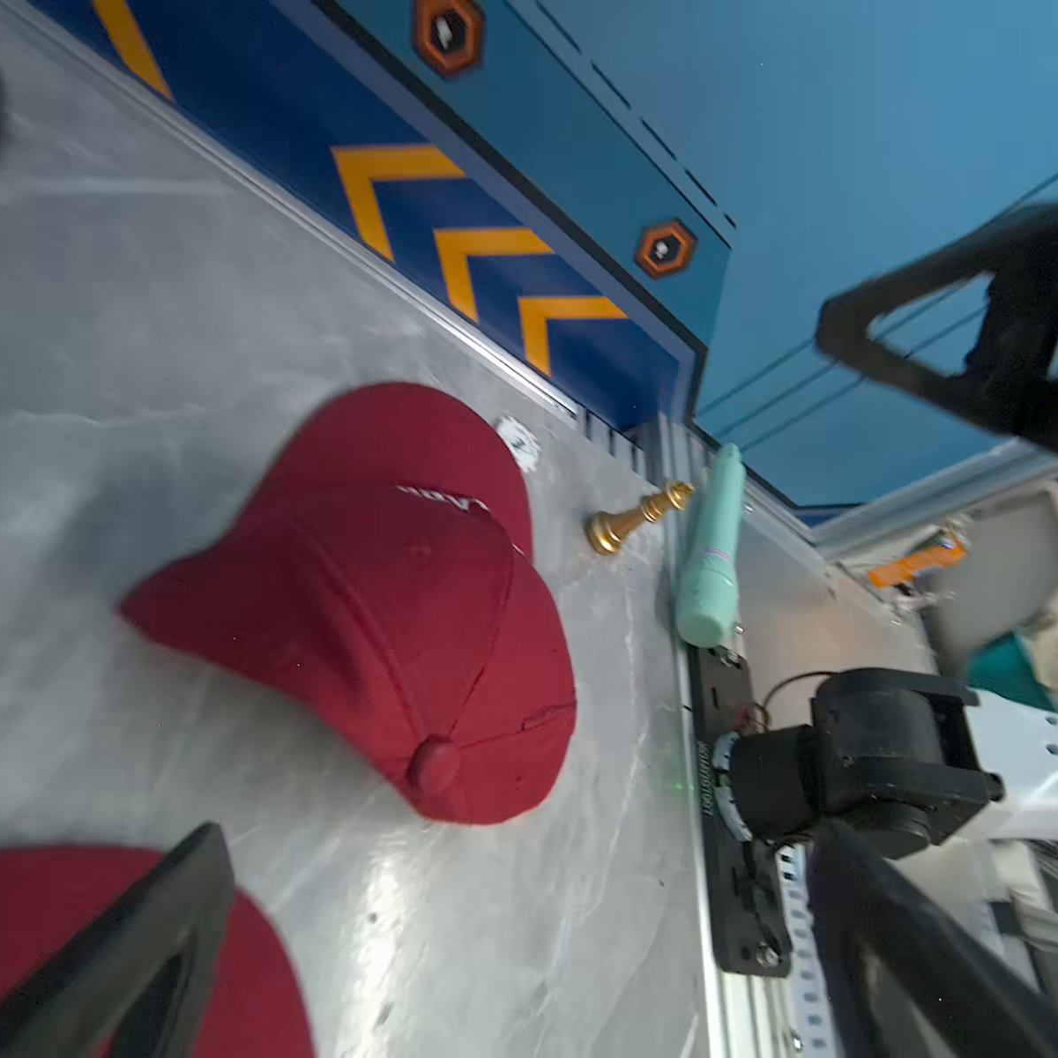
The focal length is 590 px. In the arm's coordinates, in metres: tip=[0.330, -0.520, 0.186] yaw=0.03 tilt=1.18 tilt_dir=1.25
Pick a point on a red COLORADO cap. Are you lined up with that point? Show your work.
Red COLORADO cap: at (370, 597)
Going straight down, the gripper lands at: (211, 897)
Gap right in the image ≈ -0.001 m
Gap up in the image ≈ 0.070 m
Image right, in the arm's axes = (cos(yaw), sin(yaw)) = (cos(0.03), sin(0.03)) = (1.000, 0.030)
Image up, in the arm's axes = (-sin(yaw), cos(yaw)) = (-0.030, 1.000)
Move = gap right * image right + gap up * image up = -0.001 * (1.000, 0.030) + 0.070 * (-0.030, 1.000) = (-0.003, 0.070) m
New position = tip + move = (0.330, -0.520) + (-0.003, 0.070) = (0.327, -0.450) m
Distance to move = sqrt((-0.003)^2 + 0.070^2) = 0.070 m
Lined up (within 0.02 m)? 0.070 >= 0.02, so no
